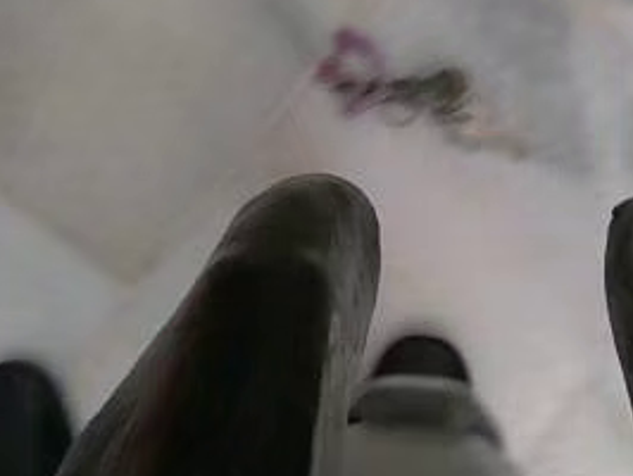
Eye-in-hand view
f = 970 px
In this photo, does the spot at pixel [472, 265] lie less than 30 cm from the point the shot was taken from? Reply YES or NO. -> NO
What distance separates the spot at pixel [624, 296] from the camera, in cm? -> 9.4 cm
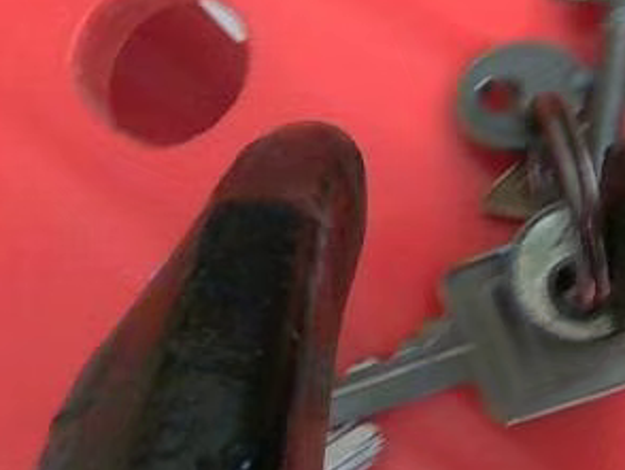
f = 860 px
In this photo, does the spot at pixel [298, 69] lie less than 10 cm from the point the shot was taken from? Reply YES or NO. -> NO
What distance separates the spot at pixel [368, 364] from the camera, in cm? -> 11.7 cm
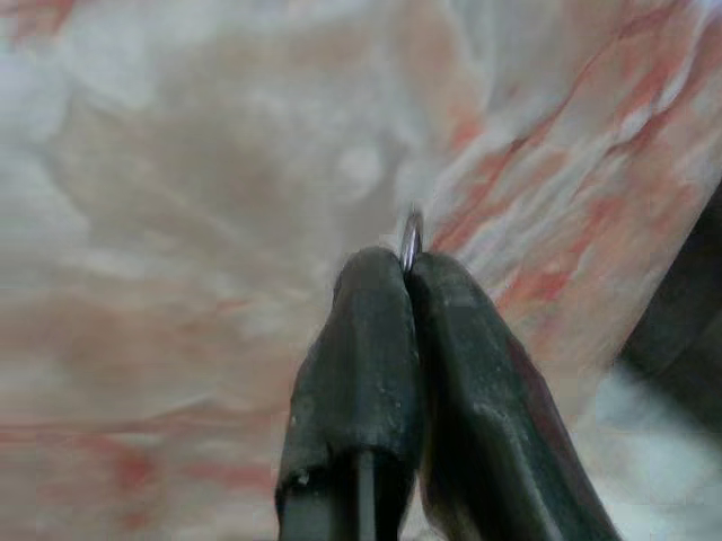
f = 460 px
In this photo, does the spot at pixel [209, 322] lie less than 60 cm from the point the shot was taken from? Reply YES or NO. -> YES
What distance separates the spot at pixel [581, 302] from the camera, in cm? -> 45.6 cm
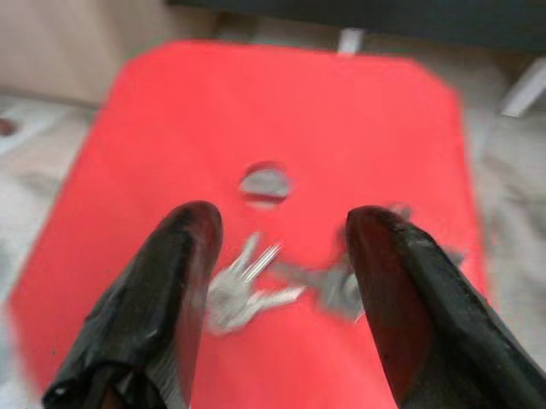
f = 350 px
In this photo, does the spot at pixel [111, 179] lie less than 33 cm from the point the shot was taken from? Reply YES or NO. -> YES
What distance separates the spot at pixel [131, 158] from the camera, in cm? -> 22.3 cm
